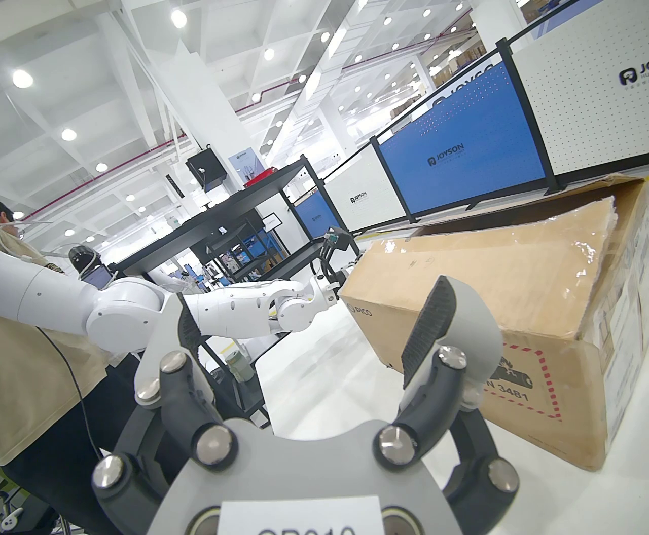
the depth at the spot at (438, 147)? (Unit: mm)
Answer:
2382 mm
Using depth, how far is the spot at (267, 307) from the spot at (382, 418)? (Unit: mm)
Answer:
275 mm
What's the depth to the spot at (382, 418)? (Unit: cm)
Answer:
35.8 cm
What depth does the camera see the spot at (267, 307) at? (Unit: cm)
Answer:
49.4 cm
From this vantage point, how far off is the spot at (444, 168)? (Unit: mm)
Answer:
2470 mm
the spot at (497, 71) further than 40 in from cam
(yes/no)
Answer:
Yes
